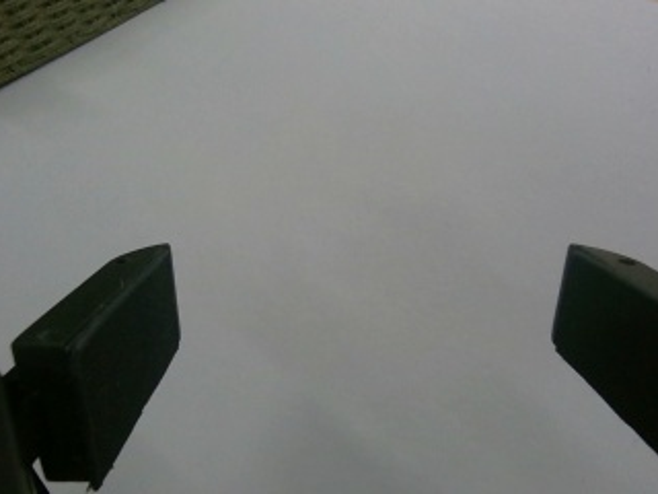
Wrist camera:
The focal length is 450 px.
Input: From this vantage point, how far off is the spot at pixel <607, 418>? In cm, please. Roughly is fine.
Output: Roughly 18 centimetres from the viewpoint.
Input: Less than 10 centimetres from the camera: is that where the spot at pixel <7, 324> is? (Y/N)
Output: N.
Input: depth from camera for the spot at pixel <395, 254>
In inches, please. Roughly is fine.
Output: Estimated at 9 inches.
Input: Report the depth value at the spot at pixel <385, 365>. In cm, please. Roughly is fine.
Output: Looks like 20 centimetres.
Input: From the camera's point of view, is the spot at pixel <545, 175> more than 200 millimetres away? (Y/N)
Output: Y.
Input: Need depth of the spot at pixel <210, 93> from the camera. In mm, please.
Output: 337 millimetres from the camera.
